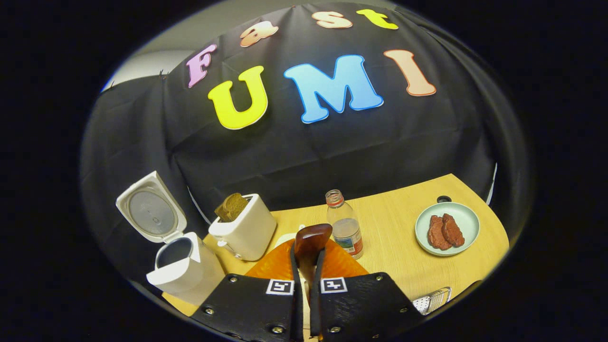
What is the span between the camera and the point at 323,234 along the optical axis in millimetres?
101

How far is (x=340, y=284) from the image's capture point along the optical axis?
60 millimetres

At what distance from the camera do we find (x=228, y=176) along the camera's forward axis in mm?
722

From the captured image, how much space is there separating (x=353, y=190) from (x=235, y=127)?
629mm

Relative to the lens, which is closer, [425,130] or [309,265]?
[309,265]

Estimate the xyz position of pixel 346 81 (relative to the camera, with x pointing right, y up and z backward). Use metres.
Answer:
(0.167, 0.422, -0.496)

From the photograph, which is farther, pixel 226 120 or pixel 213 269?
pixel 226 120

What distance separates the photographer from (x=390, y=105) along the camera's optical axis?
0.488 meters

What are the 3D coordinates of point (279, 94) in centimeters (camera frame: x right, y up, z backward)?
(-10.9, 37.7, -56.0)

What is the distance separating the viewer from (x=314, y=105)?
1.837 ft

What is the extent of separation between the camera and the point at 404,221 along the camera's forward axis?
0.354m

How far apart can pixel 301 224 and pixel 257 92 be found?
644mm

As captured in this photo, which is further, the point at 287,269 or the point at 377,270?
the point at 377,270

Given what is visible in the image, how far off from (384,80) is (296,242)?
68.7 centimetres

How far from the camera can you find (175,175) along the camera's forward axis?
26.10 inches

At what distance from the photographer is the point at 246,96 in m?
0.575

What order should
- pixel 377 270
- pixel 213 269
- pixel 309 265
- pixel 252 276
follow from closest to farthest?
pixel 252 276 < pixel 309 265 < pixel 377 270 < pixel 213 269

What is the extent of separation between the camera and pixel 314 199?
0.711 metres

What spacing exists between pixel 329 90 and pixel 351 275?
0.642 metres

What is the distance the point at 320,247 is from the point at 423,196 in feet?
1.616

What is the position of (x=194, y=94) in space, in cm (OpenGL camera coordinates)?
(-60.0, 48.8, -55.1)

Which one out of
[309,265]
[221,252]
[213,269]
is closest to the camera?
[309,265]

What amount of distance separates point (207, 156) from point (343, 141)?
677 millimetres
